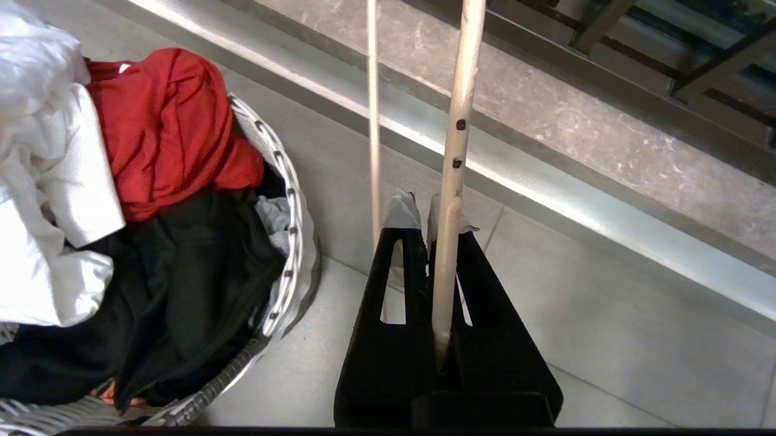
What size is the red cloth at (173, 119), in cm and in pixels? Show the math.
True size ≈ 12.6 cm
Opposite edges: (154, 51), (194, 192)
Apparent size = √((194 − 154)² + (192 − 51)²) = 147 px
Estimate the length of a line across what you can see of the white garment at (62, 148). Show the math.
True size ≈ 23.0 cm
Opposite edges: (62, 31), (62, 326)
Apparent size = 326 − 31 = 295 px
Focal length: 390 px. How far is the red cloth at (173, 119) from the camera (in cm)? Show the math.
Depth = focal length × true size ÷ apparent size = 390 × 12.6 ÷ 147 = 33.4 cm
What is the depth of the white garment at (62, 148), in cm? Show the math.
Depth = focal length × true size ÷ apparent size = 390 × 23.0 ÷ 295 = 30.4 cm
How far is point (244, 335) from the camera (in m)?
0.340
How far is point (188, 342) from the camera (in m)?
0.327
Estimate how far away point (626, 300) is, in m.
0.715
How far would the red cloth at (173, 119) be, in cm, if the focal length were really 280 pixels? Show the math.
Depth = focal length × true size ÷ apparent size = 280 × 12.6 ÷ 147 = 24.0 cm
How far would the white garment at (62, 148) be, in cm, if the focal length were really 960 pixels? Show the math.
Depth = focal length × true size ÷ apparent size = 960 × 23.0 ÷ 295 = 74.8 cm
